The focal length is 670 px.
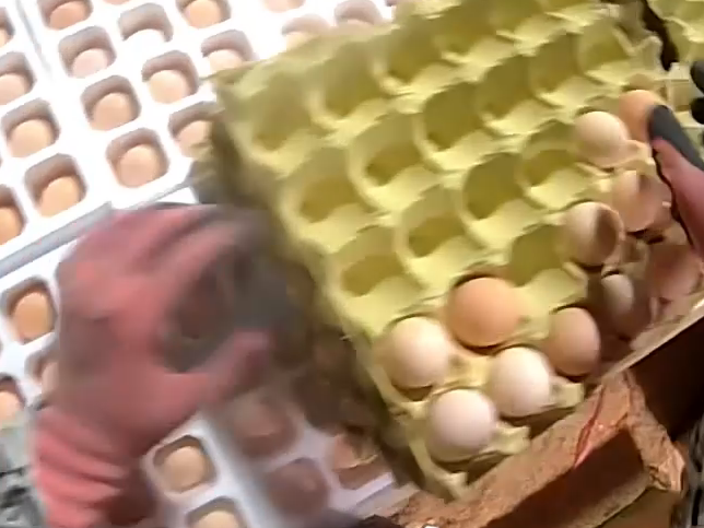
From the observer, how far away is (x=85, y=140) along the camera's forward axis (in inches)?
20.27

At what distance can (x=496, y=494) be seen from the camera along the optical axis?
1417 mm

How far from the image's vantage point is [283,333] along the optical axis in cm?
52.5

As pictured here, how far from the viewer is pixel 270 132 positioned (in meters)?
0.399

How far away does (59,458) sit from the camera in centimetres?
26.6

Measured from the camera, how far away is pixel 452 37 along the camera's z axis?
423 millimetres

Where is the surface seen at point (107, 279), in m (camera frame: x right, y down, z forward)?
(-0.102, 0.005, 0.269)

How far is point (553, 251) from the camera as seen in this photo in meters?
0.416

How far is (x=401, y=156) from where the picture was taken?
0.406 m

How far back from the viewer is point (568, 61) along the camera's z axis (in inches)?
17.13

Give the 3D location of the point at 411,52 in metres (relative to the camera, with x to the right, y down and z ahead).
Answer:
(0.039, -0.136, 0.412)
